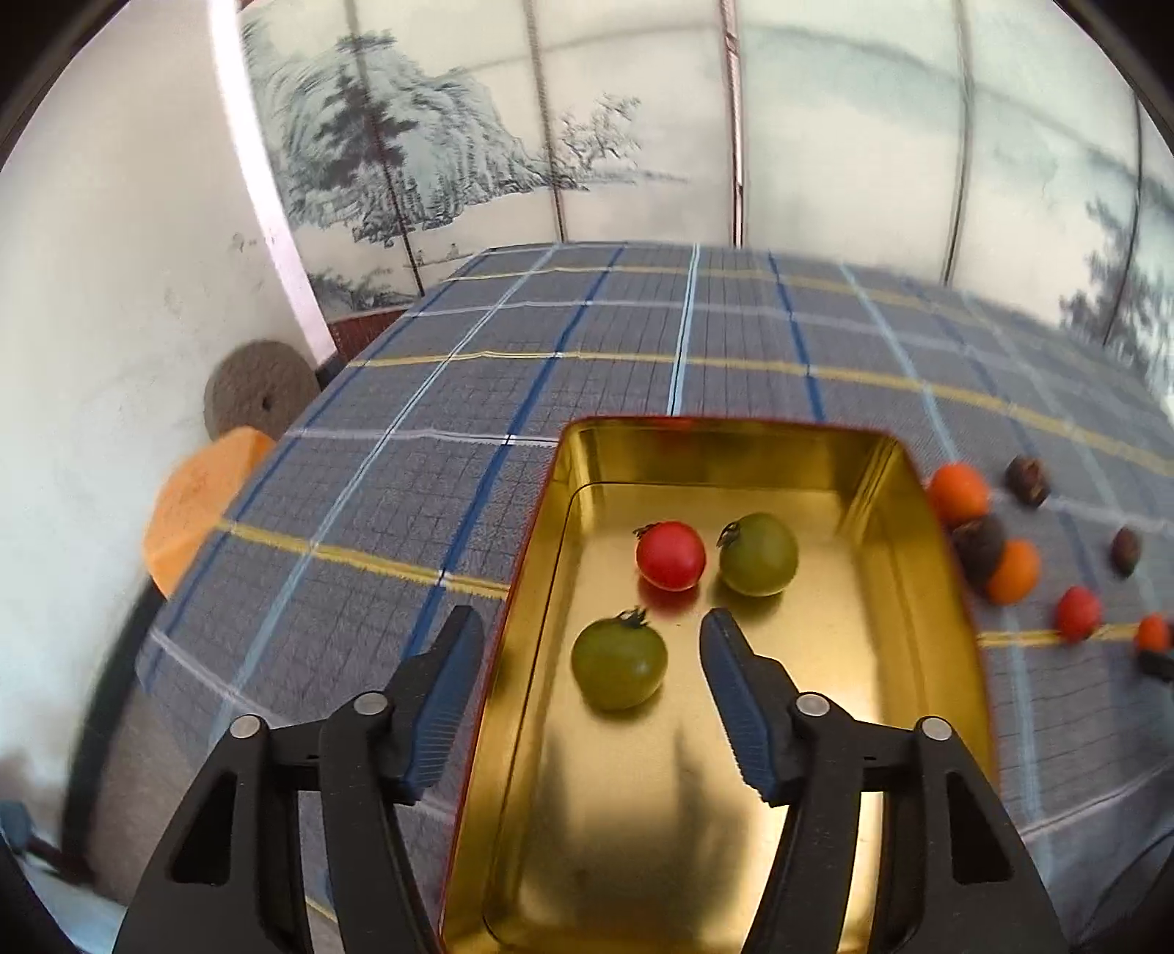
The red tomato has a width of 1.2 inches.
The estimated depth of the gold-lined red toffee tin from the camera is 8.3 inches.
Checking the grey disc against the red tomato, the one with less depth is the red tomato.
The range from the camera to the painted folding screen is 29.2 inches.
A straight line from the red tomato at (670, 555) to the painted folding screen at (661, 147) would be 37.5 inches long.
